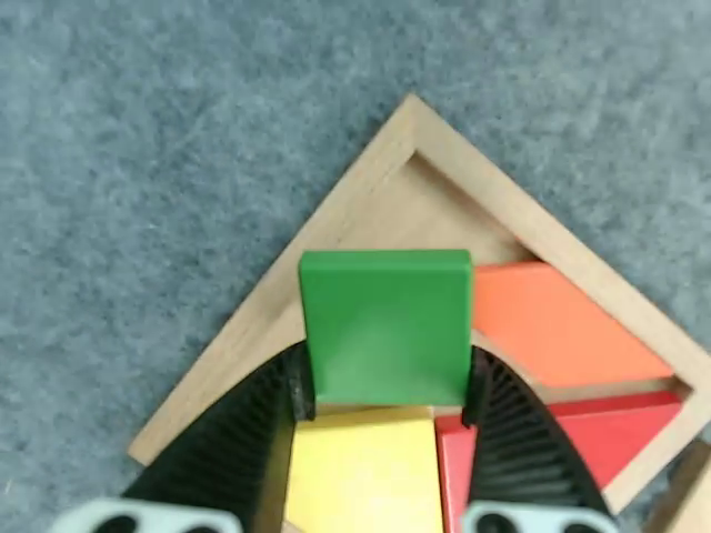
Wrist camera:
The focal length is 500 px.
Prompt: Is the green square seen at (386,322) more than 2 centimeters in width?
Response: yep

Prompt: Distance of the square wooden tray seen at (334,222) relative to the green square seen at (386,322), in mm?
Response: 32 millimeters

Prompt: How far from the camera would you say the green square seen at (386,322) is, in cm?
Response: 10.6 centimeters

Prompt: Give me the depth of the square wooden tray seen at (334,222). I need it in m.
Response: 0.125 meters

